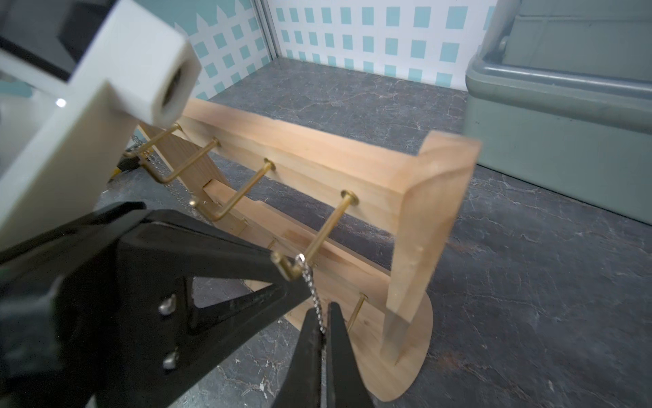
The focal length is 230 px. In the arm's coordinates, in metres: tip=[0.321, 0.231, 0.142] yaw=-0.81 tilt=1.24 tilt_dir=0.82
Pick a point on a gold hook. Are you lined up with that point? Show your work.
Gold hook: pixel (328, 226)
Spot straight below the gripper: (351, 381)
Error right in the picture ≈ 0.010 m, after correcting for the viewing angle (in raw pixels, the point is left of the landing spot)
Error up in the picture ≈ 0.014 m
Picture right, in the arm's axes = (cos(yaw), sin(yaw)) = (cos(-0.81), sin(-0.81)) = (0.689, -0.724)
Picture up, in the arm's axes = (-sin(yaw), cos(yaw)) = (0.724, 0.689)
Move = error right × picture right + error up × picture up = 0.010 × (0.689, -0.724) + 0.014 × (0.724, 0.689) = (0.017, 0.002) m
Target = tip + move = (0.321, 0.231) + (0.017, 0.002) = (0.338, 0.233) m
Distance to move = √(0.017² + 0.002²) = 0.017 m
Lined up (within 0.02 m)? 0.017 < 0.02, so yes
